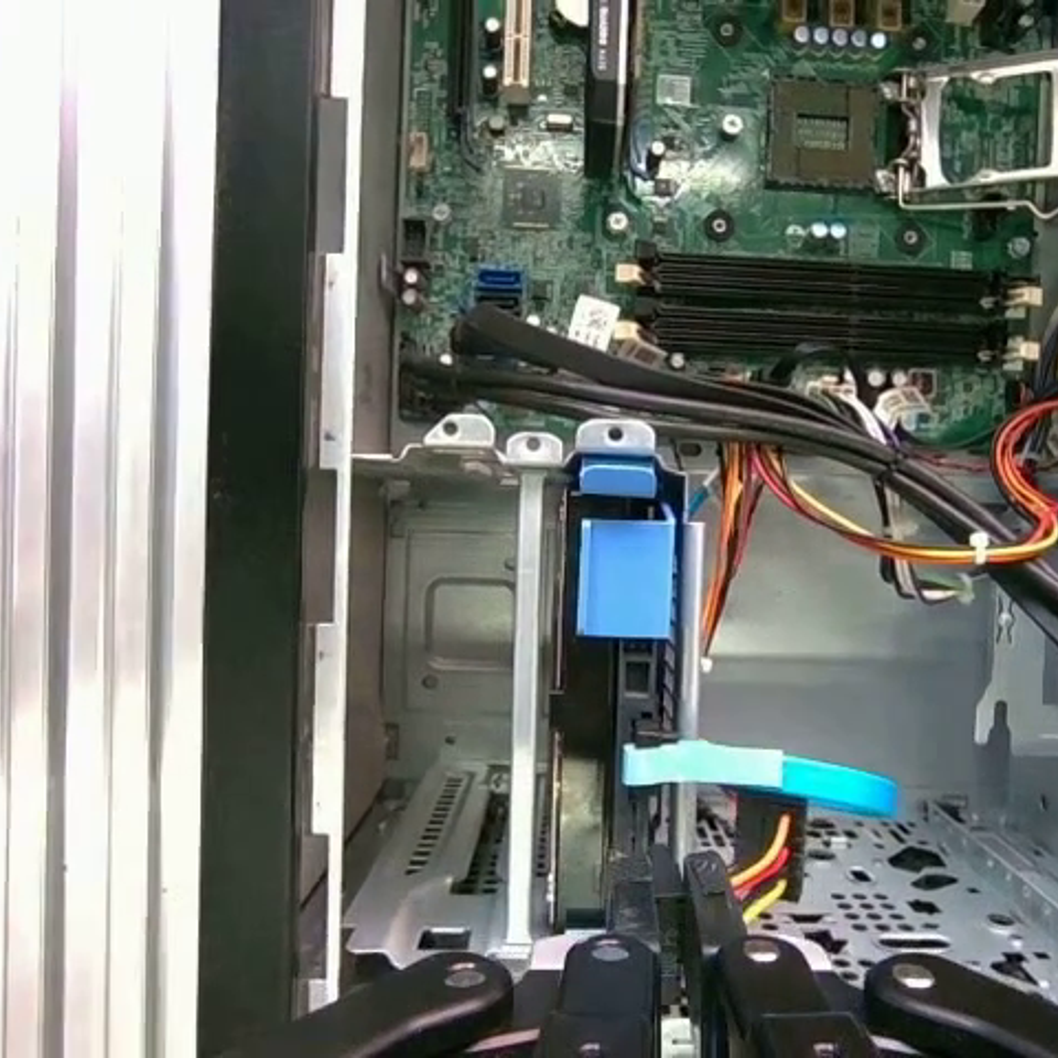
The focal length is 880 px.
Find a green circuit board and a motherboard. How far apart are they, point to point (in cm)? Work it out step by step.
Green circuit board: pixel (499, 197), depth ≈ 32.7 cm
Motherboard: pixel (655, 170), depth ≈ 32.9 cm
Gap across the image ≈ 6.0 cm
Depth gap = 32.9 − 32.7 = 0.2 cm
Distance = √(gap across the image² + depth gap²) = √(6.0² + 0.2²) = 6.0 cm
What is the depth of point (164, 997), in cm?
35.0
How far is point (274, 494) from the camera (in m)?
0.172
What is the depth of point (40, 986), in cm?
34.5
